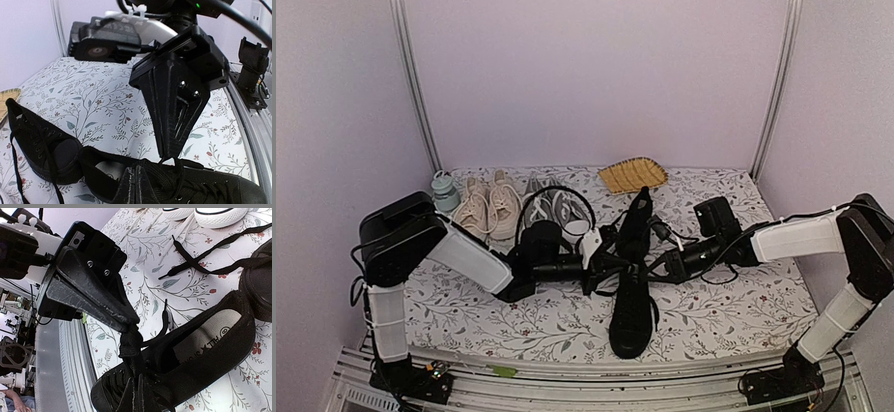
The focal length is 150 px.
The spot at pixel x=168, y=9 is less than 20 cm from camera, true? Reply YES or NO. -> YES
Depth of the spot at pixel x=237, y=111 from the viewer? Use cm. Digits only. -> 30.8
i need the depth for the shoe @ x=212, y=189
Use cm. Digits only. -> 12.1
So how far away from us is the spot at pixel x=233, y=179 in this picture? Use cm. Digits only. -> 13.6
